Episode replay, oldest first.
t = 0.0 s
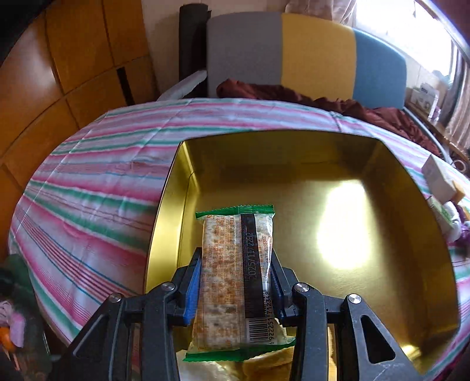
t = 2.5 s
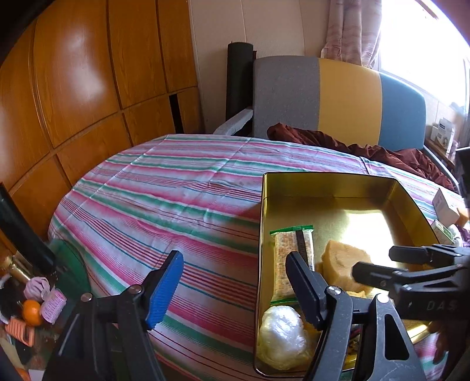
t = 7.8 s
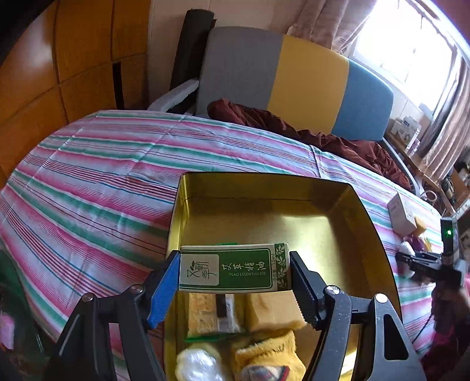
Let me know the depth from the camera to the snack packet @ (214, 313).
5.7 inches
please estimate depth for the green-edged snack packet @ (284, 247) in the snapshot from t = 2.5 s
8.1 inches
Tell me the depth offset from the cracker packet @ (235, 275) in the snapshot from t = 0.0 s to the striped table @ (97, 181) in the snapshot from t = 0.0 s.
5.7 inches
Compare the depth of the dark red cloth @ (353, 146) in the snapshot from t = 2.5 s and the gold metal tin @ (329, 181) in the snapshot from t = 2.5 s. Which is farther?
The dark red cloth
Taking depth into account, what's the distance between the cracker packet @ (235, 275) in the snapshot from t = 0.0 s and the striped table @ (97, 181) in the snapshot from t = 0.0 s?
11.2 inches
